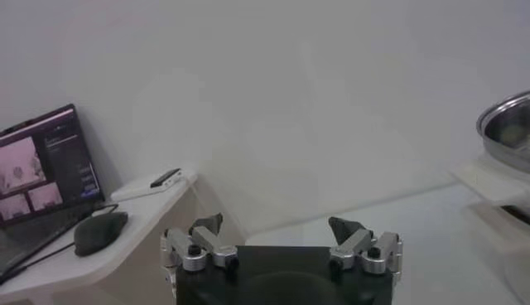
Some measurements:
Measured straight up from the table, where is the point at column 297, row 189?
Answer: 8.3 cm
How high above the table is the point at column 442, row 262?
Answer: 0.0 cm
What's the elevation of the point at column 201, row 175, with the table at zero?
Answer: 18.5 cm
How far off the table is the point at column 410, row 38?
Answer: 31.9 cm
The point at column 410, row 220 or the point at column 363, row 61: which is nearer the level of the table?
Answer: The point at column 410, row 220
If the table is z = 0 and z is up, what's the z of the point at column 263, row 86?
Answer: 33.1 cm
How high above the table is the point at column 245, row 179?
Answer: 14.4 cm
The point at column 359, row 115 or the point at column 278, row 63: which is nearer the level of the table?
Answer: The point at column 359, row 115
